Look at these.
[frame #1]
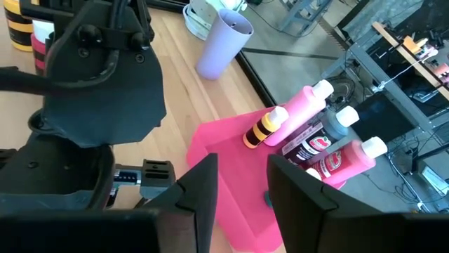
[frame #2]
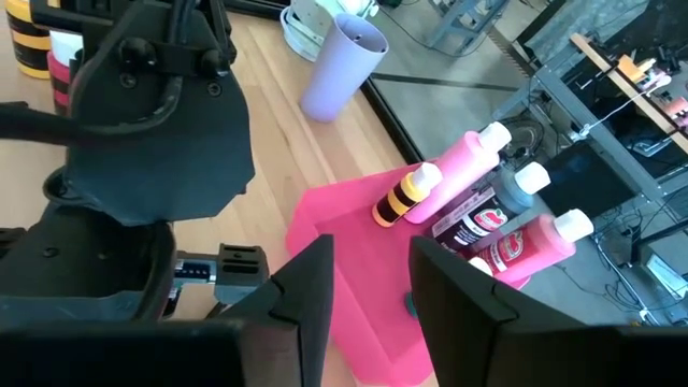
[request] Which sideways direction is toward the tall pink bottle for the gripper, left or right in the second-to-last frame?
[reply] right
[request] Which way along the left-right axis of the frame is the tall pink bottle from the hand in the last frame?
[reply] right
